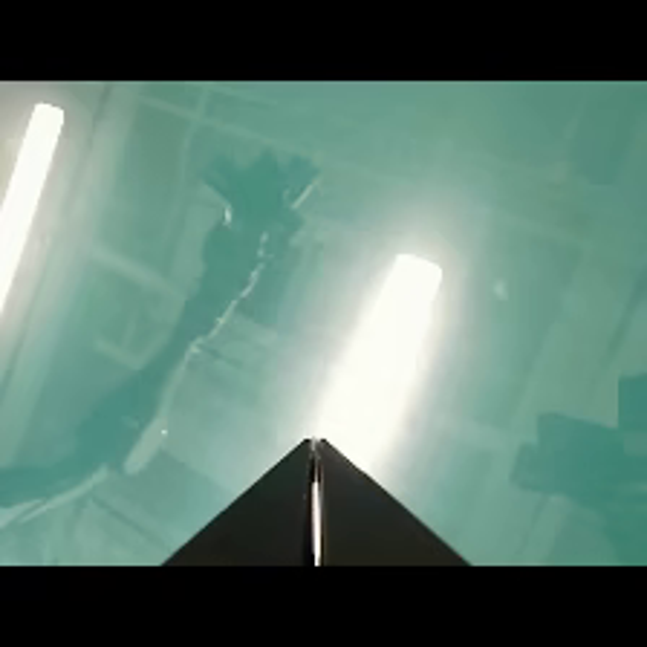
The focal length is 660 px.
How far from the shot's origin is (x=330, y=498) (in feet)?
0.444

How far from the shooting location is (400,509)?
0.413 feet

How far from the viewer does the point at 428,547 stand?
0.111 meters

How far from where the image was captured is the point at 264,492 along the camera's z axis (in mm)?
133

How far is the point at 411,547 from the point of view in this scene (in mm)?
110

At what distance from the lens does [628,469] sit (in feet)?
1.053

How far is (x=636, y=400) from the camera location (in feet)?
1.052

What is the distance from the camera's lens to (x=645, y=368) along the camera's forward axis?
1.041ft
